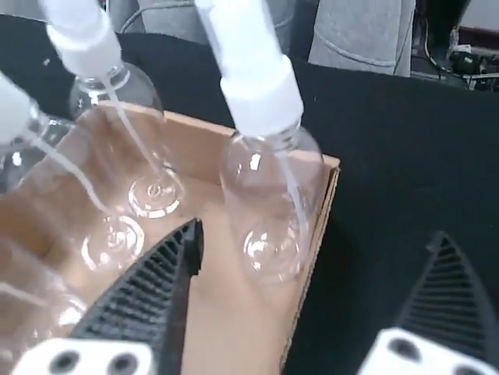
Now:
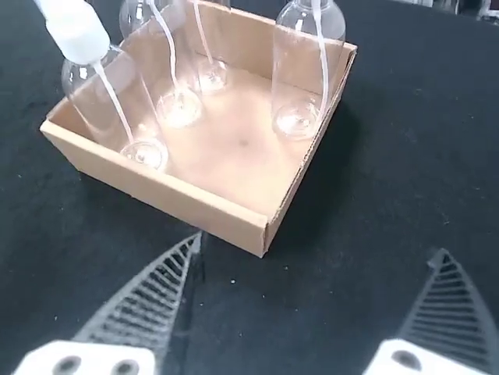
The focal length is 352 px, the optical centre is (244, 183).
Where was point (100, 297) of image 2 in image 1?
out of view
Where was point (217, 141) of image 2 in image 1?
hidden
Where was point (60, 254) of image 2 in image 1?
out of view
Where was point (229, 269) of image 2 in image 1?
out of view
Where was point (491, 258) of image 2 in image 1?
out of view
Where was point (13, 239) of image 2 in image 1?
out of view
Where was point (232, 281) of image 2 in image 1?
out of view
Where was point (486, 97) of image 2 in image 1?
out of view
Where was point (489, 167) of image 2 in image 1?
out of view
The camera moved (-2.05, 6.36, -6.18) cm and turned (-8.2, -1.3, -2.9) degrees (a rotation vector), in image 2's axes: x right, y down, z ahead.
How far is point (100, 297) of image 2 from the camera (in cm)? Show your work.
Same point in image 1: out of view, so can't triangulate
Estimated depth: about 21.8 cm
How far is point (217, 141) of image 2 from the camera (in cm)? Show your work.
Same point in image 1: hidden, so can't triangulate
Estimated depth: about 27.1 cm
